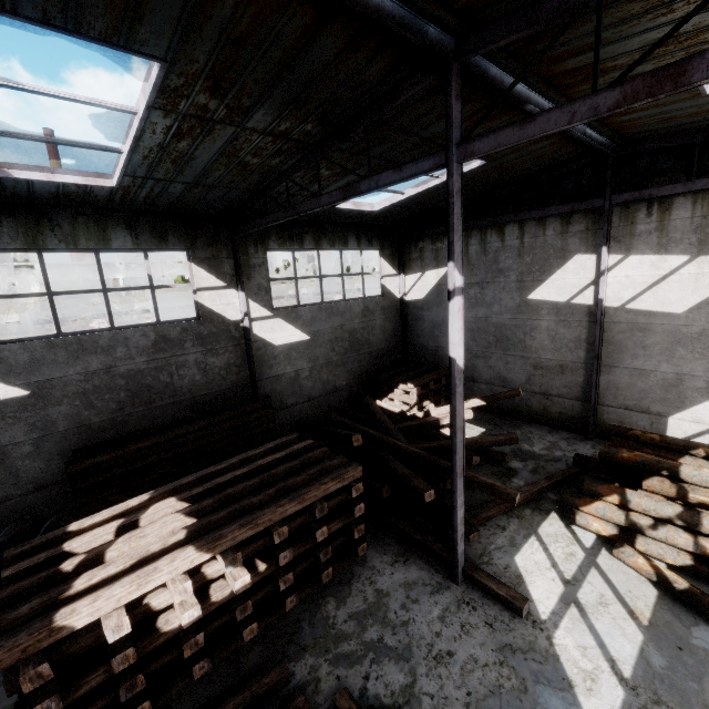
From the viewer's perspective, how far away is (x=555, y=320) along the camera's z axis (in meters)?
11.9

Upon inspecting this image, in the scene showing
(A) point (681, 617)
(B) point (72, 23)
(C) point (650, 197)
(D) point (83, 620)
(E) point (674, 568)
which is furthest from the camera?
(C) point (650, 197)

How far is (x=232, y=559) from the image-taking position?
5.27 metres

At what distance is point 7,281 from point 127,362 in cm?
4407

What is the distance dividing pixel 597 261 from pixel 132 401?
46.2 feet

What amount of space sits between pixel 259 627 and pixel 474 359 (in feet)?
37.8

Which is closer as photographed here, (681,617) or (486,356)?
(681,617)

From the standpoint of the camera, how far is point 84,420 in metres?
9.13

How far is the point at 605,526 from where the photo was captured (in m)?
7.27

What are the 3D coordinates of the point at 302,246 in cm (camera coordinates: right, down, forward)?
(-186, -391, 1283)

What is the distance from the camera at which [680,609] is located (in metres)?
5.83

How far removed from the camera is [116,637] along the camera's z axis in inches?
172

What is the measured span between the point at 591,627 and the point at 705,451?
4.08m

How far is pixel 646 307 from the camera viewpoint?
1002cm

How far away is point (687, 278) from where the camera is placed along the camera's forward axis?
9.27 m

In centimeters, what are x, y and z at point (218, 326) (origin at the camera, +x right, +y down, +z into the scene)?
(-426, -89, 1114)

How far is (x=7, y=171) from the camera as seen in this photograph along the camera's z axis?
665 cm

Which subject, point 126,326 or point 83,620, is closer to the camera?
point 83,620

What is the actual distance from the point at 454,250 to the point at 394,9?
2.90 metres

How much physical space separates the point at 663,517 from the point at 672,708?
3078 mm

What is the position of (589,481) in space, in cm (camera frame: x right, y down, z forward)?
(500, 269, 753)

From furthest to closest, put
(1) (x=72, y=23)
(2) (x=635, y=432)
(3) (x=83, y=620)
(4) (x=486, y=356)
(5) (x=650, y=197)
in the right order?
(4) (x=486, y=356) → (5) (x=650, y=197) → (2) (x=635, y=432) → (3) (x=83, y=620) → (1) (x=72, y=23)

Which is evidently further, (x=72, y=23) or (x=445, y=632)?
(x=445, y=632)
